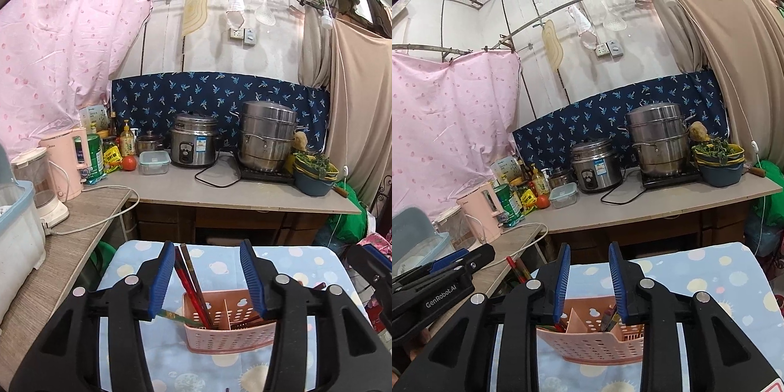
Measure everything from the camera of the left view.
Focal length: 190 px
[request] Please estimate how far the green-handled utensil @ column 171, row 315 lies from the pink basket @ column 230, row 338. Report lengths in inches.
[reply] Around 4.3 inches.
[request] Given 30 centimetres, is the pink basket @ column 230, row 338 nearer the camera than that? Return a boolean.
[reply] true
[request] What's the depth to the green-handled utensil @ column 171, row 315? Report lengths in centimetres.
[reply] Depth: 16.4 centimetres.
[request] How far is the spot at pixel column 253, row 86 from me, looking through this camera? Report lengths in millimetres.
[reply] The camera is 934 millimetres from the spot at pixel column 253, row 86.
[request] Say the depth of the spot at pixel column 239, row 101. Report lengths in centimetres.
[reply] Maybe 98.8 centimetres.
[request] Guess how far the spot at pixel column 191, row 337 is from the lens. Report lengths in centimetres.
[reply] Around 21.0 centimetres.
